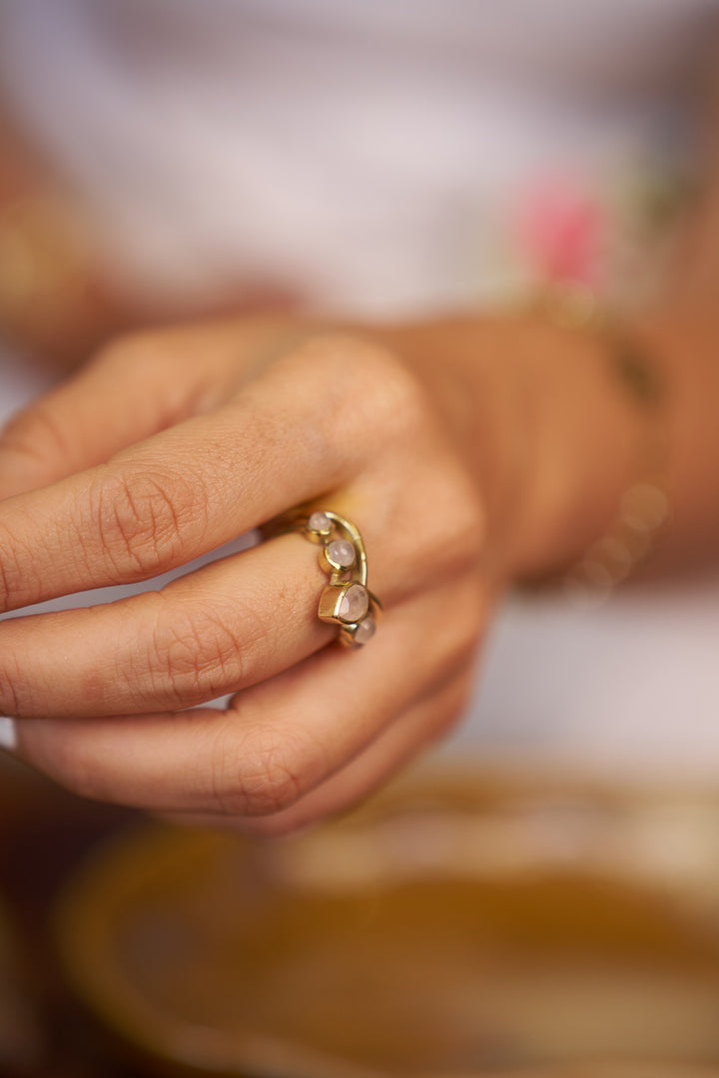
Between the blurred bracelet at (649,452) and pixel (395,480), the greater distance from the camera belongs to the blurred bracelet at (649,452).
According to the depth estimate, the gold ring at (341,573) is 20.2 cm from the camera.
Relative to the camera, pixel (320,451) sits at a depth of 20.3 cm.
